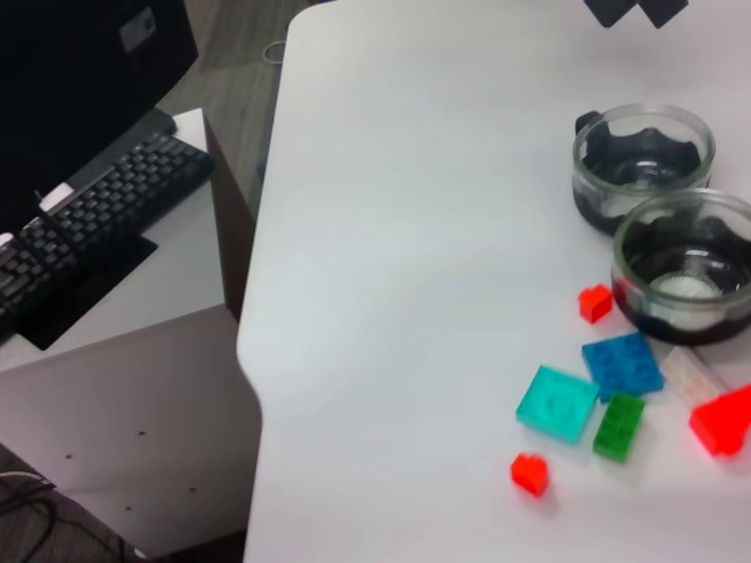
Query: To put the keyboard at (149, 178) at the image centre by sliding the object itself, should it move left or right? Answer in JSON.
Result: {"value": "right"}
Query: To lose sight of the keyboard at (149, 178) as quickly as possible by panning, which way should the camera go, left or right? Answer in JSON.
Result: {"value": "right"}
